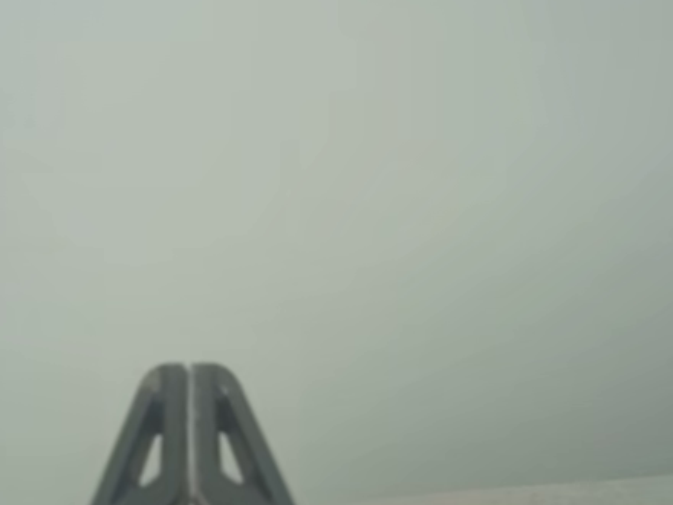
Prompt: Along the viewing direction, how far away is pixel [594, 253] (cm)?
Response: about 62.1 cm

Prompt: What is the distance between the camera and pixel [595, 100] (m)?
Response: about 0.579 m

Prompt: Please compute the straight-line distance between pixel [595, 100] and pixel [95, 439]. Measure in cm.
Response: about 56.5 cm

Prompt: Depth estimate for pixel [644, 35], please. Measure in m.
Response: about 0.559 m

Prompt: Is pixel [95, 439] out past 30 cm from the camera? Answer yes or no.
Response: yes

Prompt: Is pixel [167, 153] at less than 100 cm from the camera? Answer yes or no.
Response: yes

